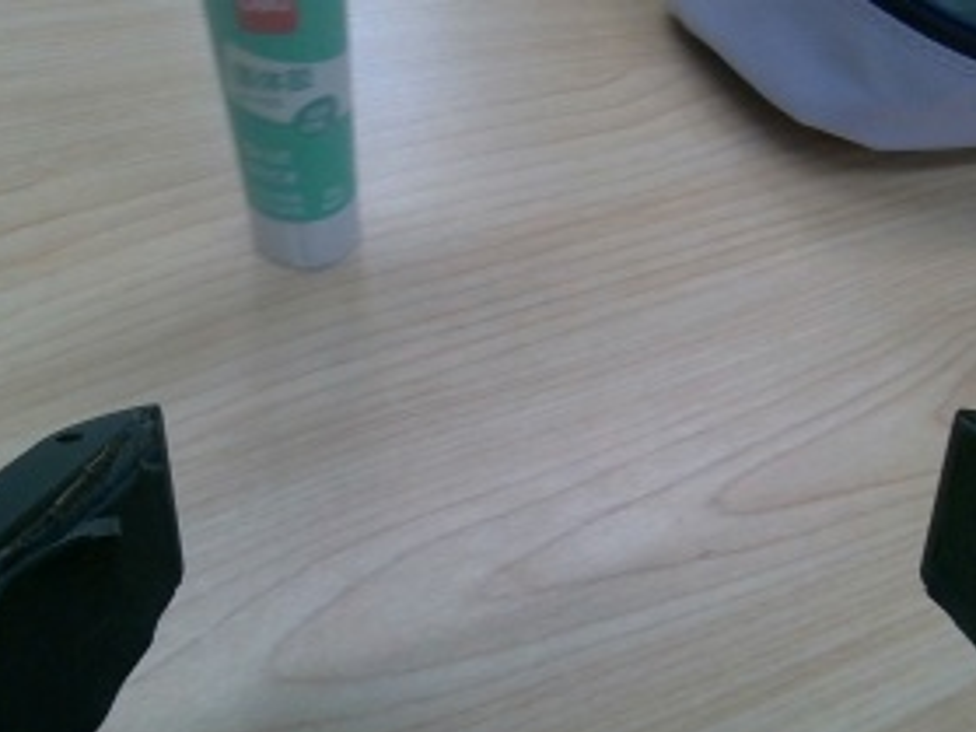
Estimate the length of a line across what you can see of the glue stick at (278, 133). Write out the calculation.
Actual size ≈ 2.2 cm
Opposite edges: (235, 136), (351, 130)
Size in pixels = √((351 − 235)² + (136 − 130)²) = 116 px
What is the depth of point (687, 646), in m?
0.14
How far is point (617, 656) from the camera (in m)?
0.13
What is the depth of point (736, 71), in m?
0.23
